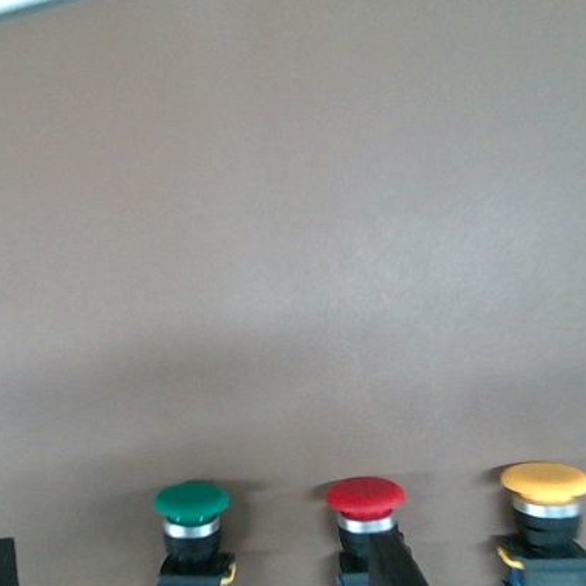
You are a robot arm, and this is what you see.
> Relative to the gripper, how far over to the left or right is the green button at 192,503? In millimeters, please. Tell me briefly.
Best guess: 8 millimeters left.
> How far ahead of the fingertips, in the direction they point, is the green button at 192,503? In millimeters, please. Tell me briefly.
About 132 millimeters along the axis.
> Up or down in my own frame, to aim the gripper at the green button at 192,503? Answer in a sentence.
Go down.
